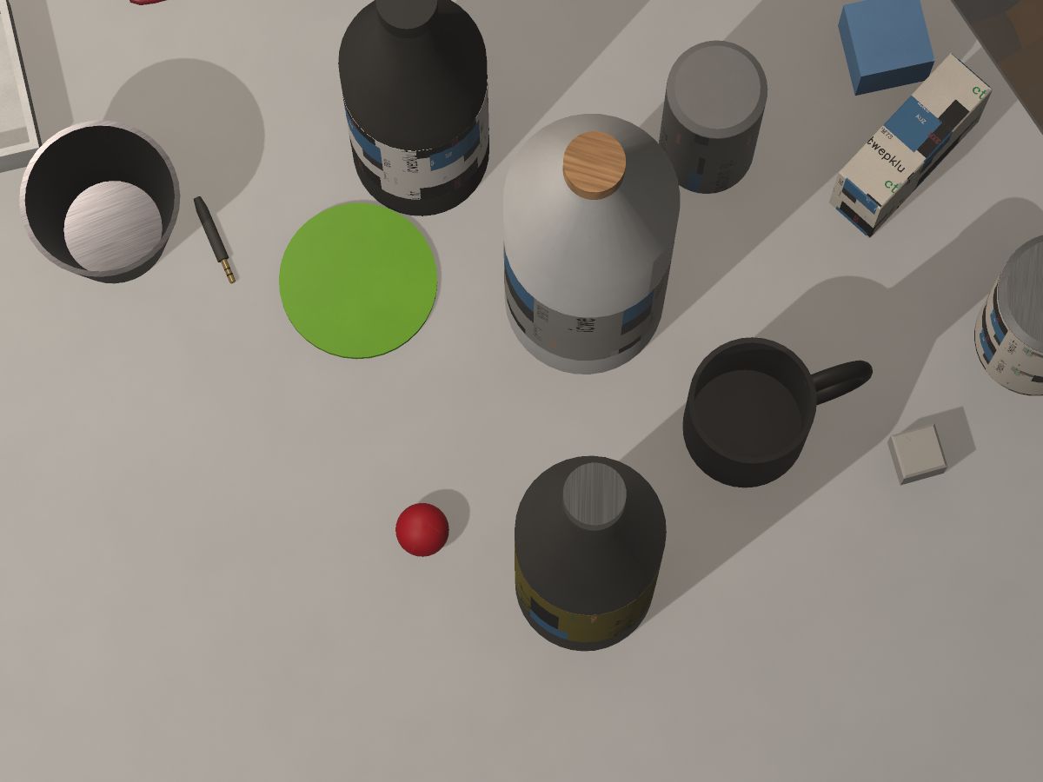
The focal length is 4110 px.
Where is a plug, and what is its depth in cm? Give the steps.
Location: (213, 236)
Edge pixels: (196, 197), (233, 282)
Size in pixels = √((233 - 196)² + (282 - 197)²) = 93 px
Real size ≈ 5.2 cm
Depth = focal length · real size / size in pixels = 4110 · 5.2 / 93 = 229.8 cm
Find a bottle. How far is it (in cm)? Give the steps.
Location: (587, 552)
Edge pixels: (514, 545), (660, 561)
Size in pixels = √((660 - 514)² + (561 - 545)²) = 147 px
Real size ≈ 7.3 cm
Depth = focal length · real size / size in pixels = 4110 · 7.3 / 147 = 204.1 cm
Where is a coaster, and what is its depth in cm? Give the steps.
Location: (358, 281)
Edge pixels: (279, 280), (436, 280)
Size in pixels = 436 - 279 = 157 px
Real size ≈ 8.7 cm
Depth = focal length · real size / size in pixels = 4110 · 8.7 / 157 = 227.8 cm
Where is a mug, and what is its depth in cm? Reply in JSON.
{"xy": [757, 408], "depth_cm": 225.3}
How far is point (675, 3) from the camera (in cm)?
230.0
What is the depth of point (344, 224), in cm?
227.2
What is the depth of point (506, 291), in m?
2.208
